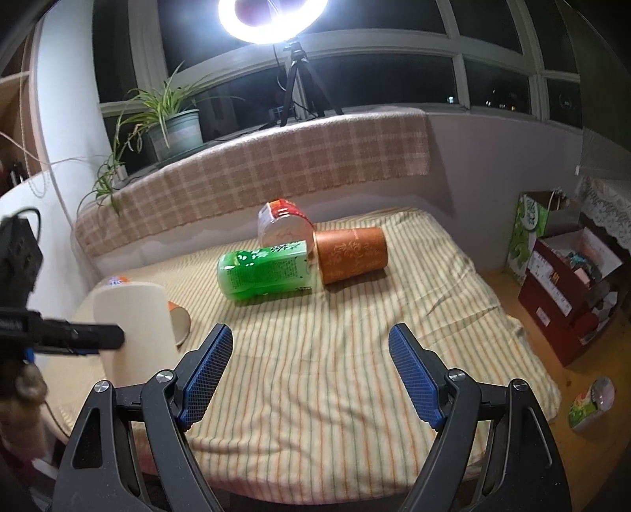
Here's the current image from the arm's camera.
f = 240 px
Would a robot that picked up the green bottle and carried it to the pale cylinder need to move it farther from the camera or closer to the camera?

closer

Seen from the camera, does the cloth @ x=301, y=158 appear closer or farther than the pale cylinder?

farther

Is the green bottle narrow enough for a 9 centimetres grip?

yes

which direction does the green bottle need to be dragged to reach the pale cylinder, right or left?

left

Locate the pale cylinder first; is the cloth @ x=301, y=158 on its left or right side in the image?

right

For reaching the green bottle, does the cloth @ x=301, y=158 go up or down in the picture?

down

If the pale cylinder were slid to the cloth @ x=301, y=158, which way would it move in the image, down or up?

up

